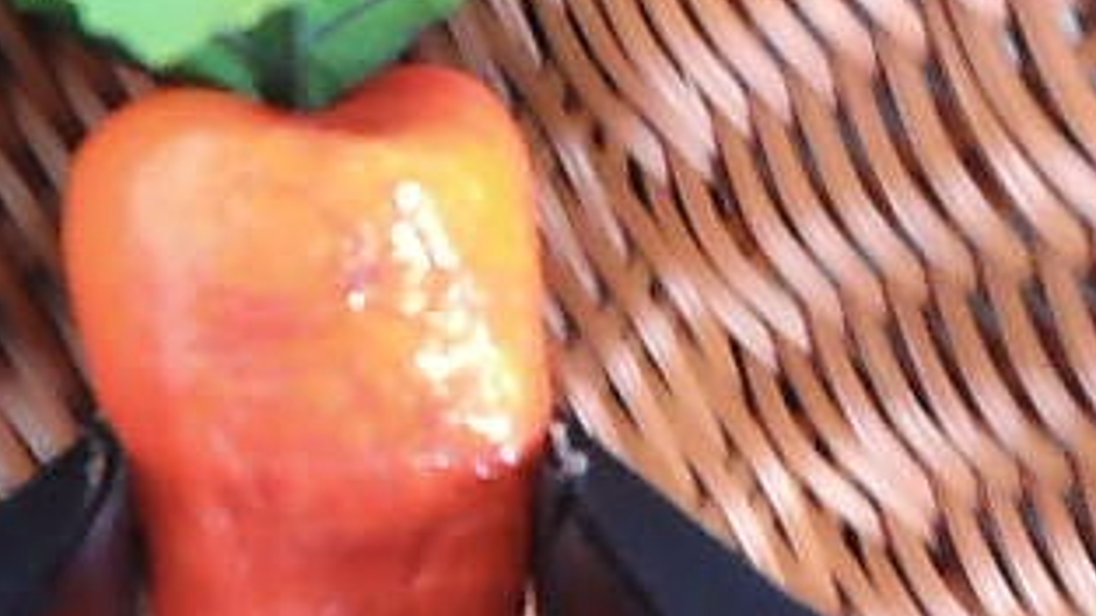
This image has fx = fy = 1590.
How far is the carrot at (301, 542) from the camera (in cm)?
11.7
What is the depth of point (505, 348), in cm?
11.4
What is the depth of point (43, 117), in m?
0.157
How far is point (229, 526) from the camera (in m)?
0.113
